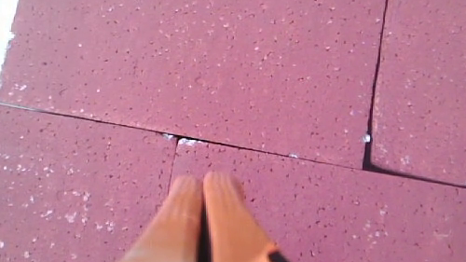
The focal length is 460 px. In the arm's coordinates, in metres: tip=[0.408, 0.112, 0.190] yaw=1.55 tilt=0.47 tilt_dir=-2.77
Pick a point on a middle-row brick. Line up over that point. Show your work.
Middle-row brick: pixel (200, 50)
Spot straight below the gripper: (251, 160)
Error right in the picture ~ -0.033 m
Error up in the picture ~ 0.067 m
Picture right, in the arm's axes = (cos(yaw), sin(yaw)) = (cos(1.55), sin(1.55)) = (0.021, 1.000)
Picture up, in the arm's axes = (-sin(yaw), cos(yaw)) = (-1.000, 0.021)
Move = error right * picture right + error up * picture up = -0.033 * (0.021, 1.000) + 0.067 * (-1.000, 0.021) = (-0.068, -0.032) m
New position = tip + move = (0.408, 0.112) + (-0.068, -0.032) = (0.340, 0.080) m
Length of the move = sqrt((-0.068)**2 + (-0.032)**2) = 0.075 m
Lined up already (within 0.02 m)? 0.075 >= 0.02, so no
